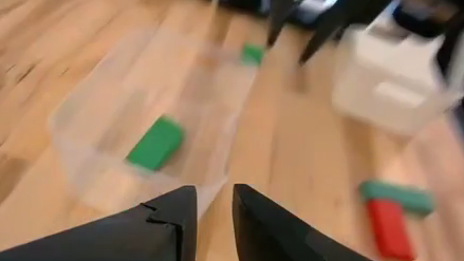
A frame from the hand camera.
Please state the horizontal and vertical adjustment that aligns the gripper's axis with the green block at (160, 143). Left 1.3 in and down 2.5 in.
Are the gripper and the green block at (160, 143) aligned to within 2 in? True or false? False.
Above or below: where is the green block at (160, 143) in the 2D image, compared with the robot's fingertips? Above.
